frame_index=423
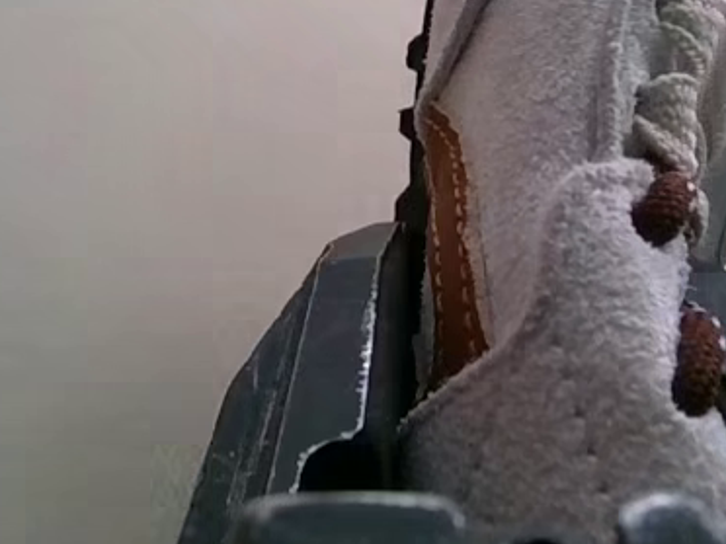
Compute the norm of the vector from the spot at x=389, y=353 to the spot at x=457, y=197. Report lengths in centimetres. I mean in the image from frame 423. 1.6 cm.
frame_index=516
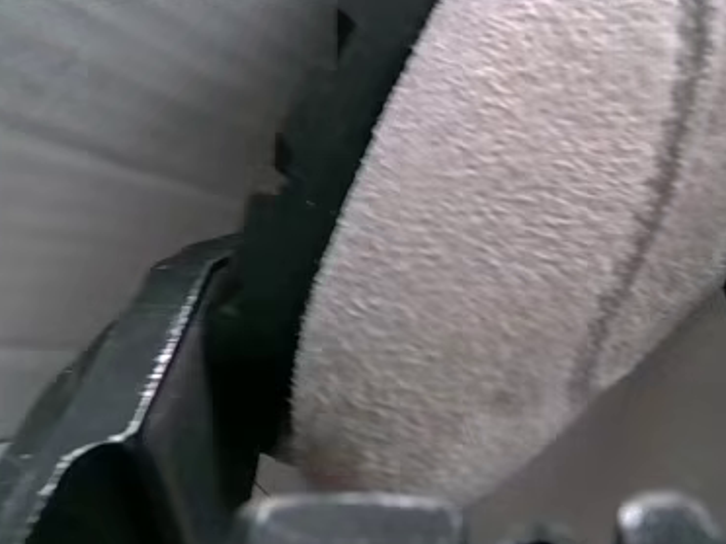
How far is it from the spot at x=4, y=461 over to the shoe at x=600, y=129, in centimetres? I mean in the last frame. 5.5 cm.
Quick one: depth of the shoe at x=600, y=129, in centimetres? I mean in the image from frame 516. 6.5 cm.
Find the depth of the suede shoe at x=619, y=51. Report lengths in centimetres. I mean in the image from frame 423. 6.6 cm.
